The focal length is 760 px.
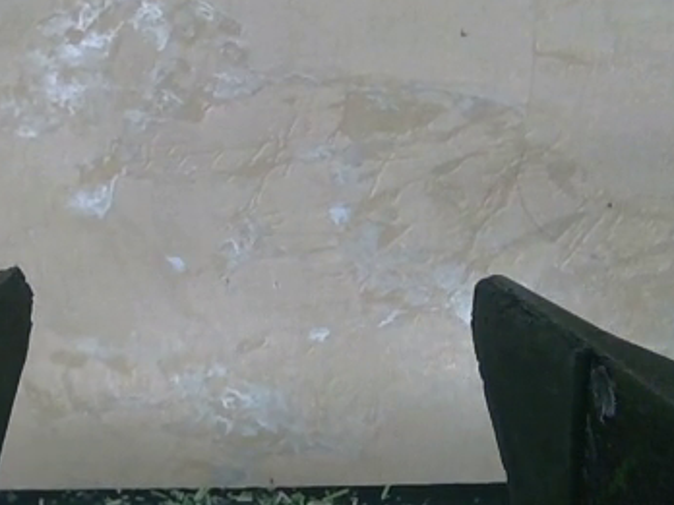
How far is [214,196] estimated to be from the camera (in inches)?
12.89

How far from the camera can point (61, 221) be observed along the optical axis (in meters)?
0.34

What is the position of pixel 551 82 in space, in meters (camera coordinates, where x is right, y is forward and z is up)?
(0.082, 0.302, 0.066)

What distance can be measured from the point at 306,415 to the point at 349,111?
135 millimetres

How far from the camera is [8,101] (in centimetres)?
33.0

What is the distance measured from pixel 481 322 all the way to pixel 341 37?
0.19m

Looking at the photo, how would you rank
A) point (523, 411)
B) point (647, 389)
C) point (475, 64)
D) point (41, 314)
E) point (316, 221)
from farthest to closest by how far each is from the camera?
point (41, 314) → point (316, 221) → point (475, 64) → point (523, 411) → point (647, 389)

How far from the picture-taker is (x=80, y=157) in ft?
1.09

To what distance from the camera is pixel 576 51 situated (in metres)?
0.30

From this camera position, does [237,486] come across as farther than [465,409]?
Yes

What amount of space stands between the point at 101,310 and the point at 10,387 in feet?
0.70

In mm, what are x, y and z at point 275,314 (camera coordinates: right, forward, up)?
(-27, 334, -27)

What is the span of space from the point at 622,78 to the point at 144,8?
0.20 metres

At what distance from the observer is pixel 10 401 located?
0.447 feet

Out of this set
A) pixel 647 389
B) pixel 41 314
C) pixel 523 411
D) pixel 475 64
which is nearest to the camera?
pixel 647 389

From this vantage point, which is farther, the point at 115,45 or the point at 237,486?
the point at 237,486

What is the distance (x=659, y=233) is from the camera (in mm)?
309

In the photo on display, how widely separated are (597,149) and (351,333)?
0.406ft

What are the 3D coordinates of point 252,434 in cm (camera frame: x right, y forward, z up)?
(-3.9, 34.7, -8.2)

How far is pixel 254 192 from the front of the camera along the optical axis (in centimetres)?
32.5

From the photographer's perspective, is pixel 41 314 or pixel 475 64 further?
pixel 41 314

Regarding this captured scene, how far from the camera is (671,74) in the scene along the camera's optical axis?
0.972 feet

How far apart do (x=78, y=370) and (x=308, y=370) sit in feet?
0.36
